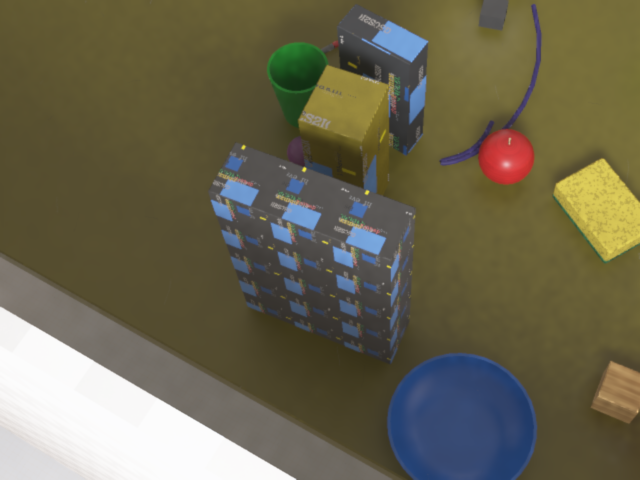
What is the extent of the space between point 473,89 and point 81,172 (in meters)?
0.490

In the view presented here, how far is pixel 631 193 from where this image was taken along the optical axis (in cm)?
109.5

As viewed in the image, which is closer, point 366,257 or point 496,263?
point 366,257

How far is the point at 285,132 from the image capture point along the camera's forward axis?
47.02 inches

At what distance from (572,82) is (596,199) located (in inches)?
7.15

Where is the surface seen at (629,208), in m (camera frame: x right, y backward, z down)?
(0.344, -1.087, -0.035)

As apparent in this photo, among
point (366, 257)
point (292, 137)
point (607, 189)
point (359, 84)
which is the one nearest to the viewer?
point (366, 257)

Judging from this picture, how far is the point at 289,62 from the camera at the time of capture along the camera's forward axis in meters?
1.160

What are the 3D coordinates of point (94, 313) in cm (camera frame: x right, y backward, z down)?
(-43.1, -187.1, 14.1)

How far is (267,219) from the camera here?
0.852 metres

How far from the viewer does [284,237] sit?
0.871m

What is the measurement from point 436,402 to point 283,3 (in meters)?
0.568

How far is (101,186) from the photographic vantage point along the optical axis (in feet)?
3.863

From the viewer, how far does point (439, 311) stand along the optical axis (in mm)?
1080

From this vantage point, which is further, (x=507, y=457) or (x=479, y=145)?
(x=479, y=145)

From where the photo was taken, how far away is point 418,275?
3.611ft

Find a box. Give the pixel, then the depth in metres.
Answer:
(317,250), 0.864 metres

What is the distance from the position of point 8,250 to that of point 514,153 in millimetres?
596
